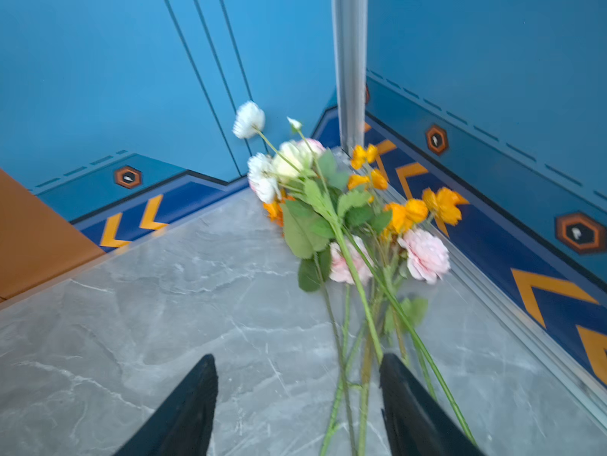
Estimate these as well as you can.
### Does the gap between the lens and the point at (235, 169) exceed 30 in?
No

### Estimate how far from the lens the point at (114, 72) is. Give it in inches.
14.2 in

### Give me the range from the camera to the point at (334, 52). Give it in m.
0.478 m

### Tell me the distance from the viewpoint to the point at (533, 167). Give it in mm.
283 mm

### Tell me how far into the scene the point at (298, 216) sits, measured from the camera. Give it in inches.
15.6 in

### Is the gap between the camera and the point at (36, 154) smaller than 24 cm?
No

